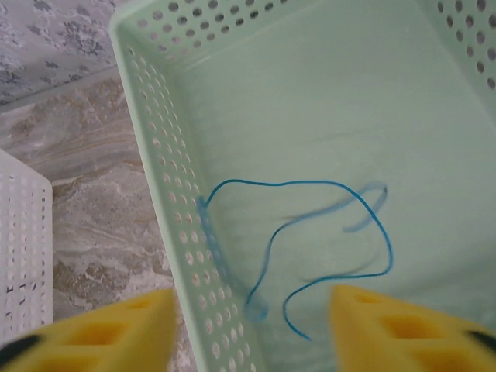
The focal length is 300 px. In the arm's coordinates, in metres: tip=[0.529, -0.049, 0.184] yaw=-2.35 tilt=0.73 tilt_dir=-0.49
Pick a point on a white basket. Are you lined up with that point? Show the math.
White basket: pixel (26, 306)
Going straight down, the gripper lands at: (300, 277)
Error right in the picture ≈ -0.229 m
Error up in the picture ≈ -0.021 m
Picture right, in the arm's axes = (cos(yaw), sin(yaw)) = (cos(-2.35), sin(-2.35)) = (-0.703, -0.711)
Picture up, in the arm's axes = (-sin(yaw), cos(yaw)) = (0.711, -0.703)
Move = error right × picture right + error up × picture up = -0.229 × (-0.703, -0.711) + (-0.021) × (0.711, -0.703) = (0.146, 0.178) m
Target = tip + move = (0.529, -0.049) + (0.146, 0.178) = (0.675, 0.129) m
Length of the move = √(0.146² + 0.178²) = 0.230 m
Lined up (within 0.02 m)? 0.230 ≥ 0.02, so no
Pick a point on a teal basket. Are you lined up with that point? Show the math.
Teal basket: pixel (353, 93)
Going straight down, the gripper lands at: (300, 277)
Error right in the picture ≈ 0.055 m
Error up in the picture ≈ 0.152 m
Picture right, in the arm's axes = (cos(yaw), sin(yaw)) = (cos(-2.35), sin(-2.35)) = (-0.703, -0.711)
Picture up, in the arm's axes = (-sin(yaw), cos(yaw)) = (0.711, -0.703)
Move = error right × picture right + error up × picture up = 0.055 × (-0.703, -0.711) + 0.152 × (0.711, -0.703) = (0.069, -0.146) m
Target = tip + move = (0.529, -0.049) + (0.069, -0.146) = (0.598, -0.195) m
Length of the move = √(0.069² + (-0.146)²) = 0.161 m
Lined up (within 0.02 m)? 0.161 ≥ 0.02, so no
